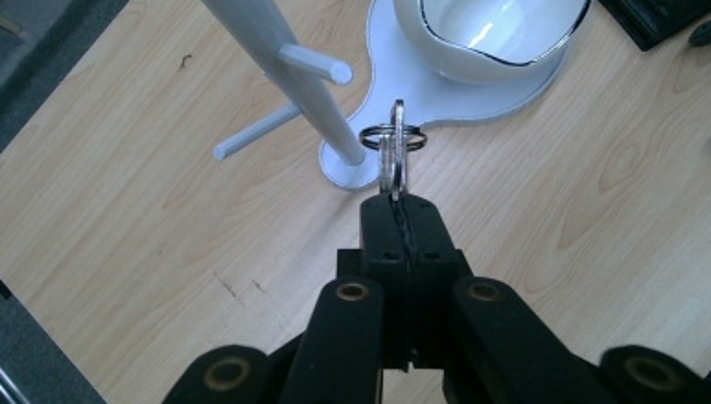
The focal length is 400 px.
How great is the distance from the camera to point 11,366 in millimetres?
1052

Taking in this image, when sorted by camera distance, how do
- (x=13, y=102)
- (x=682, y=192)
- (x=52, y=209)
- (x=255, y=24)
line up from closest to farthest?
1. (x=255, y=24)
2. (x=682, y=192)
3. (x=52, y=209)
4. (x=13, y=102)

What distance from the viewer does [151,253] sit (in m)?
0.36

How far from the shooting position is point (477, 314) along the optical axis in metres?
0.07

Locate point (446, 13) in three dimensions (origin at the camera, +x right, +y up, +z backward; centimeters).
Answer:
(7.5, 15.5, -33.0)

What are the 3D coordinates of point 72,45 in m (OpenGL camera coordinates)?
(-0.809, 0.448, -1.135)

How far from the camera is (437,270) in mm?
80

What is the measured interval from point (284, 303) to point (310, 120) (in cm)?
17.3

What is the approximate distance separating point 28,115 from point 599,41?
1388 mm

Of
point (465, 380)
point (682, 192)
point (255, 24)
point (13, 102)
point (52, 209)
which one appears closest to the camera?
point (465, 380)

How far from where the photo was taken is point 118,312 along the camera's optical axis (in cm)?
35.7

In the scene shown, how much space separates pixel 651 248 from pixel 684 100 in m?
0.12

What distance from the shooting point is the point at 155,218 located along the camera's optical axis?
0.36 meters

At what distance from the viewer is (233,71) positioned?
0.37 meters

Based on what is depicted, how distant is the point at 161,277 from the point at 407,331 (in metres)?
0.33

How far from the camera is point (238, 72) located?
1.224 ft

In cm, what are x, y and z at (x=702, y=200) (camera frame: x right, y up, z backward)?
(26.1, 0.1, -29.9)

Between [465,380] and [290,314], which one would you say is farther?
[290,314]

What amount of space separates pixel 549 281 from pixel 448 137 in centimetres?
13.8

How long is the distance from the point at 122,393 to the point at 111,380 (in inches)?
0.62

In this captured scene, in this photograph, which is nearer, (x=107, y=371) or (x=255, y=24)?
(x=255, y=24)

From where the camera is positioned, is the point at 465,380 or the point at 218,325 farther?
the point at 218,325

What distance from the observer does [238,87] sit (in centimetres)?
37.1
